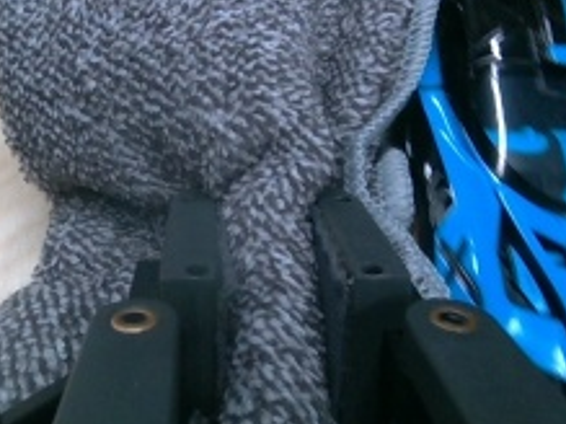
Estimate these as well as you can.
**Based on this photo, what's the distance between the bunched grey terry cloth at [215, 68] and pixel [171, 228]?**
Roughly 1.0 inches in a straight line.

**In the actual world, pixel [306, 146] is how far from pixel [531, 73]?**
Just about 2.3 inches.

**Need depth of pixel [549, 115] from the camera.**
Around 4.8 inches.

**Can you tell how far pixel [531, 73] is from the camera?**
It's about 4.8 inches away.

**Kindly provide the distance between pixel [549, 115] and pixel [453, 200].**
It comes to 1.2 inches.

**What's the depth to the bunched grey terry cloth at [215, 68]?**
Roughly 3.4 inches from the viewpoint.

